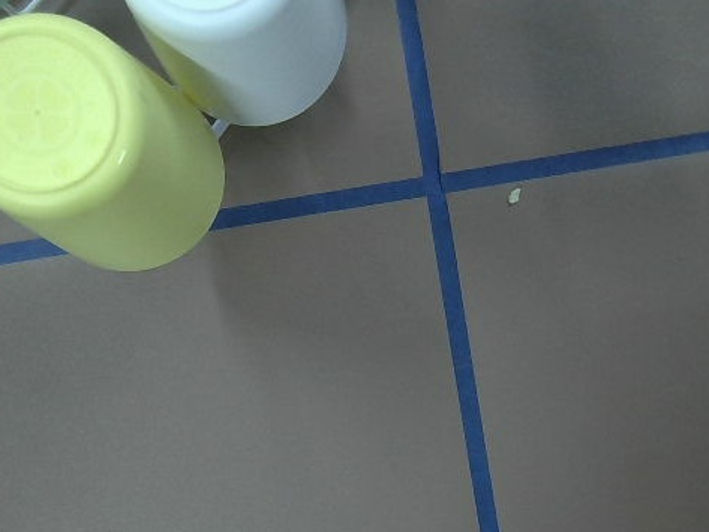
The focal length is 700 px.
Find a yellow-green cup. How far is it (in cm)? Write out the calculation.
Pixel: (62, 129)
Edge pixels: (27, 225), (136, 61)
Apparent span = sqrt((136 - 27)^2 + (225 - 61)^2) = 197 px
Physical span ≈ 5.7 cm
Distance = focal length * physical span / apparent span = 700 * 5.7 / 197 = 20.3 cm
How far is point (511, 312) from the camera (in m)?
0.36
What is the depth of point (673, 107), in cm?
35.4
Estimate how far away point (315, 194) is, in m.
0.35
